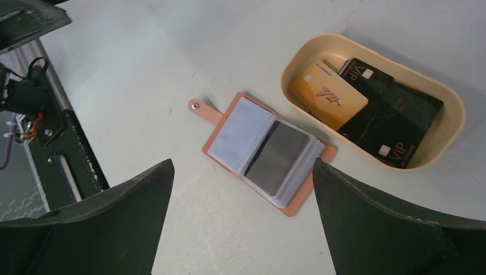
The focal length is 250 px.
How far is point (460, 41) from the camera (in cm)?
28.4
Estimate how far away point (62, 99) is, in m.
0.51
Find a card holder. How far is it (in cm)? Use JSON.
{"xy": [267, 160], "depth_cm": 31.4}
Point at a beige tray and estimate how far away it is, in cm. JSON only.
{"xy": [329, 47], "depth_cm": 31.4}
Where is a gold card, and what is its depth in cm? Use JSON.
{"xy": [329, 97], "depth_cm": 30.6}
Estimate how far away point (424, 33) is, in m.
0.30
